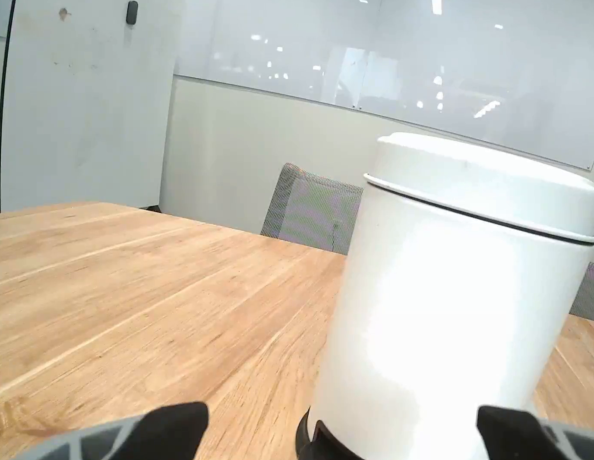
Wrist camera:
Estimate how far from the lens the white pedal bin at pixel 459,334 is. Round it.

Roughly 0.2 m.

Which of the surface at 313,96 or the surface at 304,381 is the shorter distance from the camera?

The surface at 304,381 is nearer the lens.

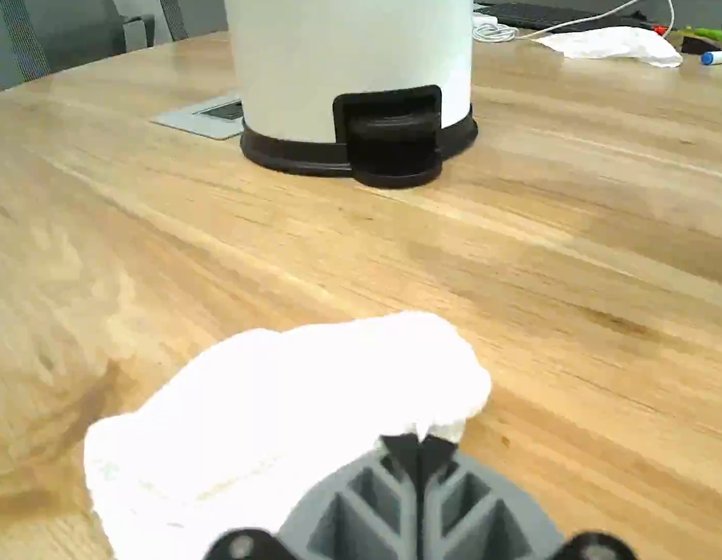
Estimate how far from the lens the surface at 650,340 is. Round it.

Roughly 0.2 m.

Which of the surface at 42,124 or the tissue at pixel 281,414 is the shorter distance from the camera?

The tissue at pixel 281,414 is nearer the lens.

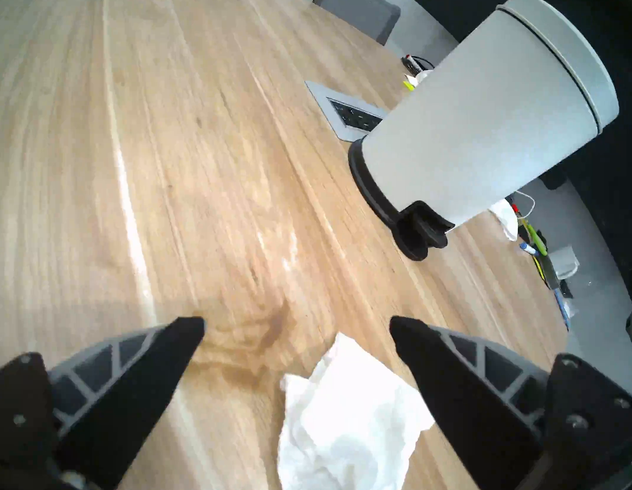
Estimate how far from the lens the grey outlet plate at pixel 349,113 is. Round it.

Roughly 0.5 m.

Which of the surface at 328,88 or the surface at 215,346 is the shorter distance from the camera?

The surface at 215,346 is nearer the lens.

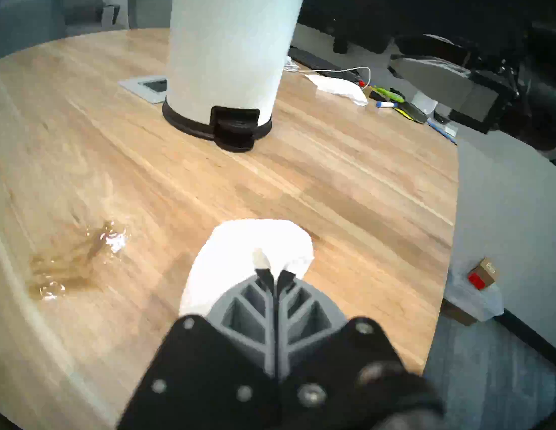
Estimate how far from the lens the surface at 487,354 is. Round it.

Roughly 1.1 m.

Which of the thin amber-brown spill at pixel 71,262 or the surface at 409,191 is the shorter distance from the camera?

The thin amber-brown spill at pixel 71,262 is nearer the lens.

